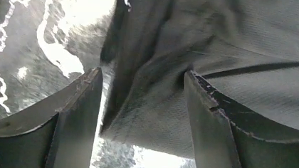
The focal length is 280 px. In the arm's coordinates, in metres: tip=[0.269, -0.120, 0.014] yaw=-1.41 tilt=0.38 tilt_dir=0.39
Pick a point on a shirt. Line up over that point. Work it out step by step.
Shirt: at (259, 12)
Spot straight below the gripper: (143, 77)
Error right in the image ≈ 0.052 m
Error up in the image ≈ 0.041 m
Image right, in the arm's axes = (cos(yaw), sin(yaw)) = (cos(-1.41), sin(-1.41)) = (0.160, -0.987)
Image up, in the arm's axes = (-sin(yaw), cos(yaw)) = (0.987, 0.160)
Move = error right · image right + error up · image up = 0.052 · (0.160, -0.987) + 0.041 · (0.987, 0.160) = (0.049, -0.045) m
New position = tip + move = (0.269, -0.120) + (0.049, -0.045) = (0.318, -0.165) m
Length of the move = √(0.049² + (-0.045)²) = 0.067 m
Lined up before the move (within 0.02 m)? 0.067 ≥ 0.02, so no
